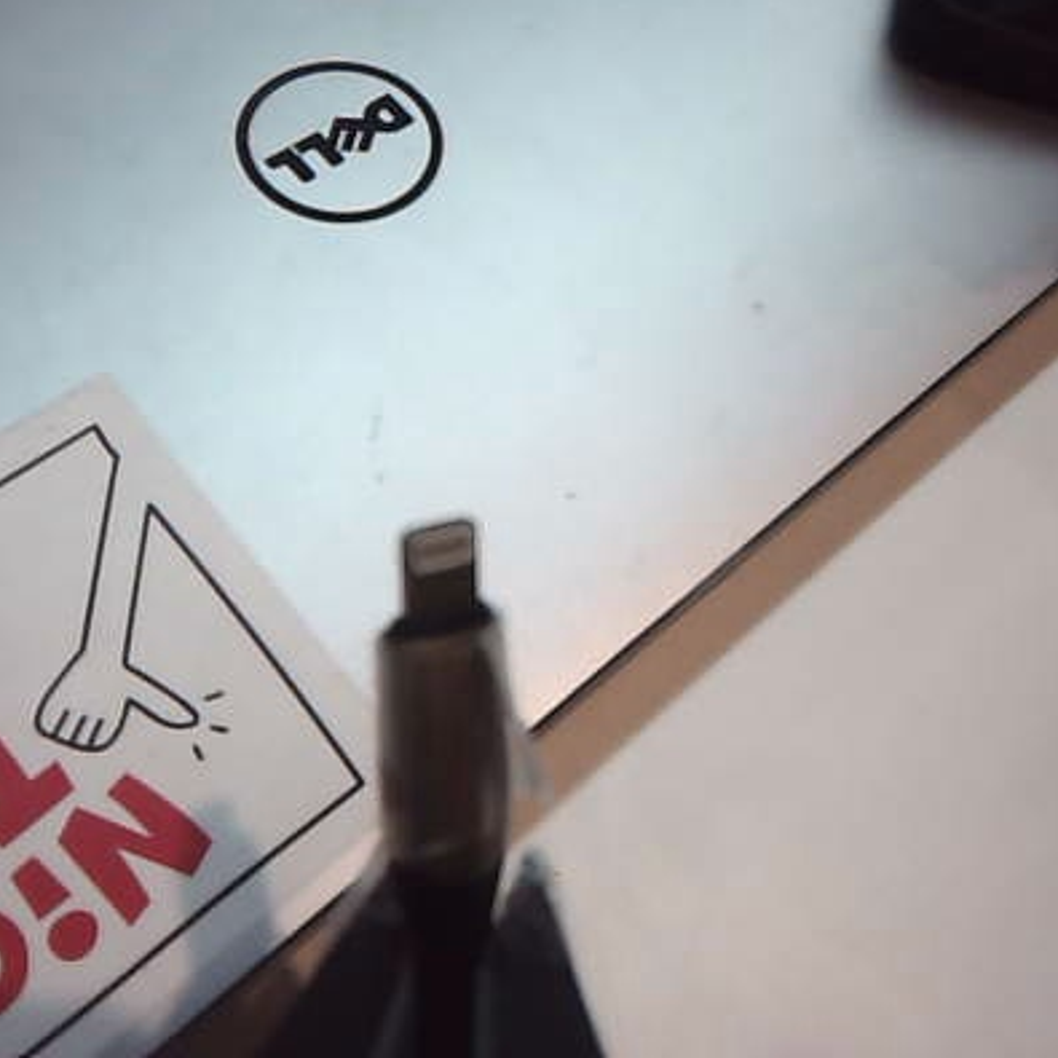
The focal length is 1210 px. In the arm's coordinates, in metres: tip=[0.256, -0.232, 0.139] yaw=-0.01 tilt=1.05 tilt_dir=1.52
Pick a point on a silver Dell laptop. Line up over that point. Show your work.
Silver Dell laptop: at (370, 175)
Spot straight below the gripper: (454, 1019)
Error right in the image: about -0.028 m
Error up in the image: about 0.148 m
Image right, in the arm's axes = (cos(yaw), sin(yaw)) = (cos(-0.01), sin(-0.01)) = (1.000, -0.010)
Image up, in the arm's axes = (-sin(yaw), cos(yaw)) = (0.010, 1.000)
Move = error right * image right + error up * image up = -0.028 * (1.000, -0.010) + 0.148 * (0.010, 1.000) = (-0.027, 0.148) m
Goal = tip + move = (0.256, -0.232) + (-0.027, 0.148) = (0.229, -0.084) m
Distance to move = sqrt((-0.027)^2 + 0.148^2) = 0.150 m
Lined up to begin with (within 0.02 m)? 0.150 >= 0.02, so no
